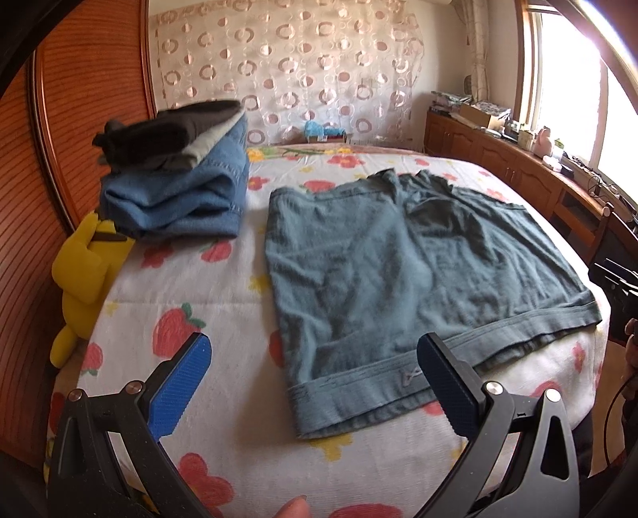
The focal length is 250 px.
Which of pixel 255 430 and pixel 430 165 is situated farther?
pixel 430 165

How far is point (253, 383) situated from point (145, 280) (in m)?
0.158

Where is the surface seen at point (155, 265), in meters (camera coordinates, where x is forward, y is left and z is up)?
(0.223, 0.167, 0.004)

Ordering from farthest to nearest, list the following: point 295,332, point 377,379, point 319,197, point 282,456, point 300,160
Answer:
point 300,160
point 319,197
point 295,332
point 377,379
point 282,456

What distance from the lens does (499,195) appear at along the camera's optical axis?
1.155 feet

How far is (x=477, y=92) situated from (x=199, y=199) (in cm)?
222.8

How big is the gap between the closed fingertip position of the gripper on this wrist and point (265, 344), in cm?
5.1

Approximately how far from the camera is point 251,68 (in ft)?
4.522

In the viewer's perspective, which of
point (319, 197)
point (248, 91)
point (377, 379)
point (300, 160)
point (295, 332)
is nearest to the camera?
point (377, 379)

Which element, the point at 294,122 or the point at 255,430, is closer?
the point at 255,430

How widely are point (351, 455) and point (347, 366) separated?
5.7 cm

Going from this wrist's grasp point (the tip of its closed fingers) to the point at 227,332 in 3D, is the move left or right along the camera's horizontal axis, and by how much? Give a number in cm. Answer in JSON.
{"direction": "left", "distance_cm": 6.3}

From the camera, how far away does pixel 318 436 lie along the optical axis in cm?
11.6

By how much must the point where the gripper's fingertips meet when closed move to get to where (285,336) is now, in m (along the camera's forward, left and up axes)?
(0.034, 0.019, -0.011)

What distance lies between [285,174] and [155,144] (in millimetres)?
226

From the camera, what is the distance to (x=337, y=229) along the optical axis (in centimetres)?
25.6

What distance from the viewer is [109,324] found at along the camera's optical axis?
166mm

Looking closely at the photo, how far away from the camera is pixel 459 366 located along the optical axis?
74 mm

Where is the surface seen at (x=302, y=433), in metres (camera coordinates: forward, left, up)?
(0.112, 0.005, -0.088)

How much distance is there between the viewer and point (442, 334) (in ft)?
0.531

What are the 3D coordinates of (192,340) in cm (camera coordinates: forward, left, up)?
(9.6, 5.3, -3.1)

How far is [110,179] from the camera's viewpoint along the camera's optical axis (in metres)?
0.177

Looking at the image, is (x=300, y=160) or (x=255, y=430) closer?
(x=255, y=430)

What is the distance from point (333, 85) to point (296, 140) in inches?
22.67

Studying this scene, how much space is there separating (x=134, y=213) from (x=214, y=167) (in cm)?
9.3

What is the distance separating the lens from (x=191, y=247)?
9.63 inches

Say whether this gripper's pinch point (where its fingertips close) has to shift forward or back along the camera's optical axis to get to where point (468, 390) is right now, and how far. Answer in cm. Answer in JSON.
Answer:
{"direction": "back", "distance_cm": 6.9}
